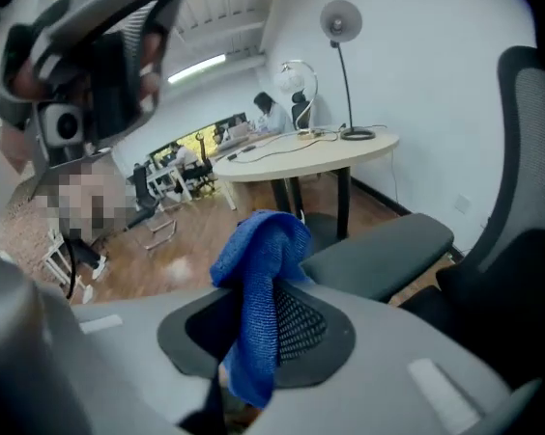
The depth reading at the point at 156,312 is 2.0 in.
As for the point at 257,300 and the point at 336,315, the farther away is the point at 257,300.
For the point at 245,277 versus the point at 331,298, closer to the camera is the point at 331,298.
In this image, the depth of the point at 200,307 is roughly 2.4 in.
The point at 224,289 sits 3.3 in from the camera.
